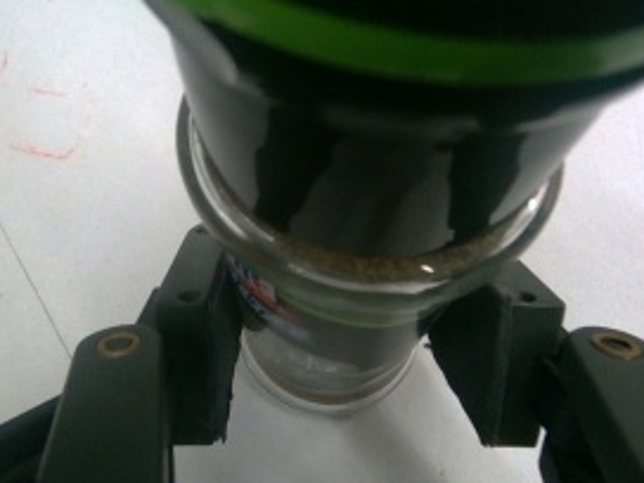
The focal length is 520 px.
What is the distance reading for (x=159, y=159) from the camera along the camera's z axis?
0.480 ft

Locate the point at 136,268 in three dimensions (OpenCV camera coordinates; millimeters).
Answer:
(-48, 7, 131)

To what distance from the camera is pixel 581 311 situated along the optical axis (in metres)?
0.132

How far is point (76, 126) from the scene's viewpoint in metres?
0.150

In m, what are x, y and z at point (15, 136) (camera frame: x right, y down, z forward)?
(-0.092, -0.032, 0.147)

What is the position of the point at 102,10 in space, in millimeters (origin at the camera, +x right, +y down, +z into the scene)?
(-77, -81, 173)

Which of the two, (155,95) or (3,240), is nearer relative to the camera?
(3,240)

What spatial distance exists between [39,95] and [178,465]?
0.119 meters

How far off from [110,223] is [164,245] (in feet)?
0.055

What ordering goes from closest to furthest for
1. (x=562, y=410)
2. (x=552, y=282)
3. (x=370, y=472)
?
(x=562, y=410)
(x=370, y=472)
(x=552, y=282)

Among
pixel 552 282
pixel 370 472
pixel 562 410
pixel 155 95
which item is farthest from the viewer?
pixel 155 95

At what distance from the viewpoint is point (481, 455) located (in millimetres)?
116

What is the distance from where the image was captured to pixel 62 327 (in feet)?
0.402

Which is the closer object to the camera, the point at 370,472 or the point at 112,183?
the point at 370,472

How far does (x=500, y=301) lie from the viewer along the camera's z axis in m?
0.073

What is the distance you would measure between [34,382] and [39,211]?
1.85 inches

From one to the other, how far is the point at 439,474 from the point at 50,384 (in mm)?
90

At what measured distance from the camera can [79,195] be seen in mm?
139

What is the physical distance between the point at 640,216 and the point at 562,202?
2.1 centimetres

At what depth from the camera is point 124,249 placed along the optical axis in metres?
0.133

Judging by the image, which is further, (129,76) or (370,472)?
(129,76)

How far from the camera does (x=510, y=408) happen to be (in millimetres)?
75
